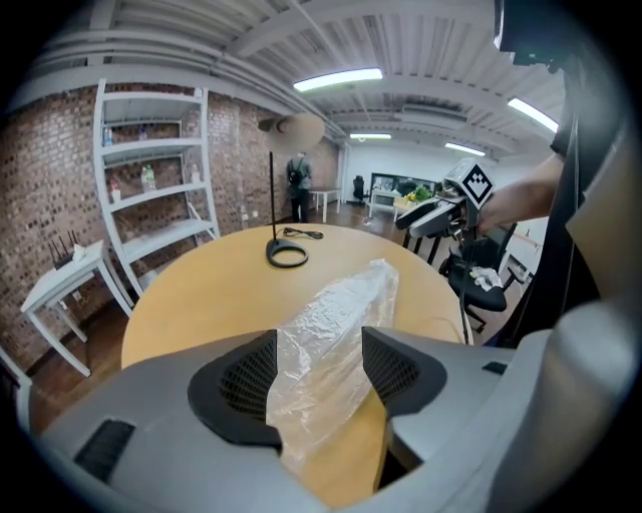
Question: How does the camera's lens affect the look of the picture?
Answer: It gives a wide, fisheye-like view with curved lines and dark corners.

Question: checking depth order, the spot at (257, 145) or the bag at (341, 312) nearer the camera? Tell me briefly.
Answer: The bag at (341, 312), I think.

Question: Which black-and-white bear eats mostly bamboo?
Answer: The giant panda

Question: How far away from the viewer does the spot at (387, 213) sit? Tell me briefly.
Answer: Close to 4.94 m.

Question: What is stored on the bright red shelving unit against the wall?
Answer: The shelving unit is white, not red, and it holds a few small bottles or containers.

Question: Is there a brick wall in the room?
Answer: Yes, on the left.

